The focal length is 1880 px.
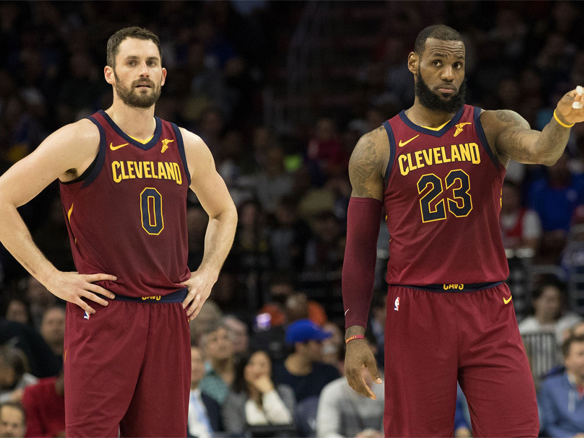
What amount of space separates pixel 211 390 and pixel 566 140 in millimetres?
9691

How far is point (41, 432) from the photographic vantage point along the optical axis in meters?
16.8

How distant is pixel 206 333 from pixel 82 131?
31.5ft

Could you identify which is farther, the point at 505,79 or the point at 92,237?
the point at 505,79

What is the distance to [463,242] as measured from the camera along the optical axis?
10.0m

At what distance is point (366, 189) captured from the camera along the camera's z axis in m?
10.5

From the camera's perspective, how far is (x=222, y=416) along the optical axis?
18.0m

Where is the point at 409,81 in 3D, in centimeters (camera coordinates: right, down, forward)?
(182, -213, 2910)

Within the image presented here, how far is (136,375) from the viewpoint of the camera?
376 inches

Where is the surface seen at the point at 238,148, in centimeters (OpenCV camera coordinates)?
(-81, -107, 2874)

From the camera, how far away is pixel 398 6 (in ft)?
108

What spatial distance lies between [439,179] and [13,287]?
559 inches

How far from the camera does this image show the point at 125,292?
9619 mm

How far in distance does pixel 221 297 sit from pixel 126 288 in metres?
14.1

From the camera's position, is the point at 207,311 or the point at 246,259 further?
the point at 246,259

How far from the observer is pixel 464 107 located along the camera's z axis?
1054 centimetres

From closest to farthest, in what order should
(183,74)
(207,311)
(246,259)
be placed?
(207,311) → (246,259) → (183,74)

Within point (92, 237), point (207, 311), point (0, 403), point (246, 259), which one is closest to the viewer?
point (92, 237)

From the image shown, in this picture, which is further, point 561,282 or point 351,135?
point 351,135

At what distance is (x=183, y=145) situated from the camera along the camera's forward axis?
33.9ft

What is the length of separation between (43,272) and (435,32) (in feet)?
8.29

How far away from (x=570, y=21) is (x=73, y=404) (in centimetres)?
2087

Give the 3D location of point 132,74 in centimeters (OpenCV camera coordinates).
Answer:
(-84, -76, 989)
